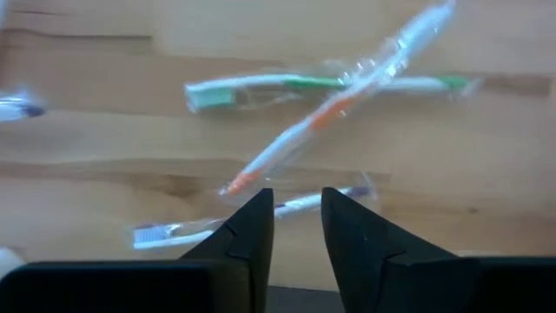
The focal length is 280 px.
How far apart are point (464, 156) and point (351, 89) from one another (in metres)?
0.097

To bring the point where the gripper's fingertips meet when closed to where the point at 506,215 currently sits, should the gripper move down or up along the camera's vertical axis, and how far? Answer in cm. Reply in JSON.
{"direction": "down", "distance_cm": 2.6}

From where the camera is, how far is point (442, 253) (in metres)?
0.062

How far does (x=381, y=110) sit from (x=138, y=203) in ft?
0.644

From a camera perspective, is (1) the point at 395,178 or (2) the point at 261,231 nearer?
(2) the point at 261,231

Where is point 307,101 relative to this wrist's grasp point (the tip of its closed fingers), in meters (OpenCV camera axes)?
(0.011, -0.055, 0.089)

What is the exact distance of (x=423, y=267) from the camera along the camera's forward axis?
4.9 centimetres

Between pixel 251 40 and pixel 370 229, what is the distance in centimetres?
16.2

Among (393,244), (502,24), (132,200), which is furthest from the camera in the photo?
(132,200)

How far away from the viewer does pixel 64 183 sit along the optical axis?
0.735ft

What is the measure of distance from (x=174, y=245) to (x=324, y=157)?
136 millimetres

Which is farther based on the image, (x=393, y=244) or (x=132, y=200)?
(x=132, y=200)

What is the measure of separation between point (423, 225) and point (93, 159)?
0.257 meters

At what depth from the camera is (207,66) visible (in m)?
0.201

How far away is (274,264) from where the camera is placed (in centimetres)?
22.2

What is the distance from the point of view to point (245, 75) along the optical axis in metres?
0.199

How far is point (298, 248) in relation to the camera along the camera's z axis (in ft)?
0.718

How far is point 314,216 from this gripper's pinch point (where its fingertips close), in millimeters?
110

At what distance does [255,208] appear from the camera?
3.36 inches

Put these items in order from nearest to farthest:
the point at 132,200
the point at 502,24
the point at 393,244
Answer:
the point at 393,244, the point at 502,24, the point at 132,200

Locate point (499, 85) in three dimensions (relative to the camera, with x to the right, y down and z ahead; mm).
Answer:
(150, -46, 188)

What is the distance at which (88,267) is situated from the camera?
0.114 feet

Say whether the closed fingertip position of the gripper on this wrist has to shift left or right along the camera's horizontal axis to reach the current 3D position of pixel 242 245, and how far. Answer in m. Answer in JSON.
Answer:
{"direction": "left", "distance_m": 0.018}

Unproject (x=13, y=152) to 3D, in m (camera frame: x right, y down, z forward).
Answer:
(-0.209, -0.001, 0.222)

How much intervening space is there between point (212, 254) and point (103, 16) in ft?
0.703

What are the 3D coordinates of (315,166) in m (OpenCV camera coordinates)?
(0.028, 0.009, 0.207)
